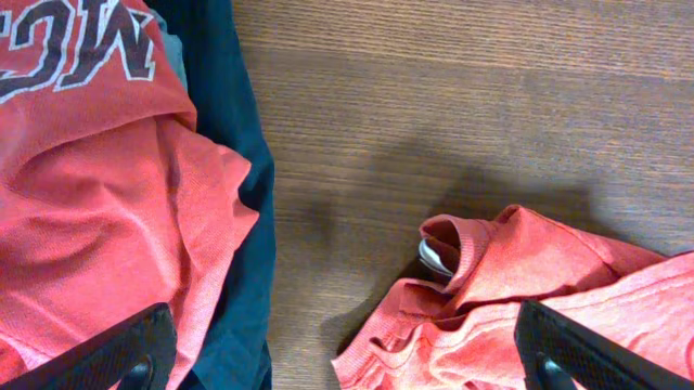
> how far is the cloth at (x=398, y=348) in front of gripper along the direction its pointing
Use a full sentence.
The forward distance from the fingertips along the gripper's pointing direction to the cloth at (x=398, y=348) is 0.076 metres.
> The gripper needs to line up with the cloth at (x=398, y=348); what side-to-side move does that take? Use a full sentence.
The sideways correction needed to align the end effector with the cloth at (x=398, y=348) is 0.030 metres right.
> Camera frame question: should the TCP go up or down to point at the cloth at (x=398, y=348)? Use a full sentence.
In my own camera frame, to point at the cloth at (x=398, y=348) I have to go down.
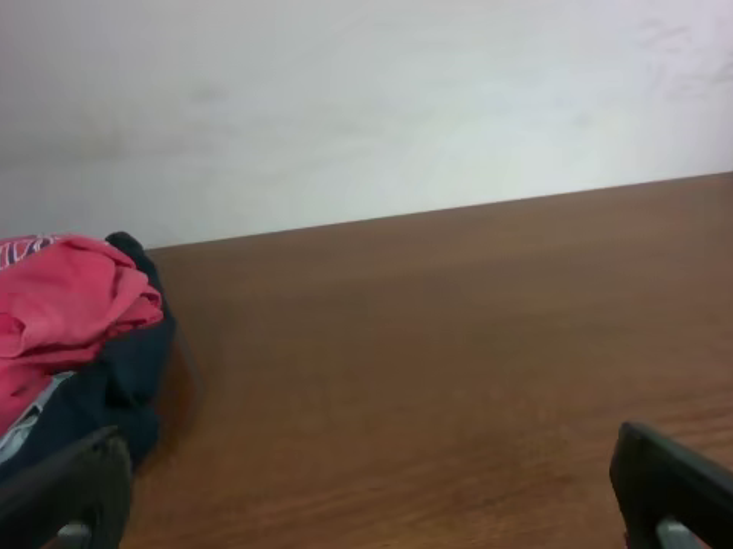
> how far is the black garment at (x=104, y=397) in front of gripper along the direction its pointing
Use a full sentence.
The forward distance from the fingertips along the gripper's pointing direction to the black garment at (x=104, y=397) is 0.151 metres.
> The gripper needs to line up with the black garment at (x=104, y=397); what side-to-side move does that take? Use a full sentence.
The sideways correction needed to align the end effector with the black garment at (x=104, y=397) is 0.154 metres left.
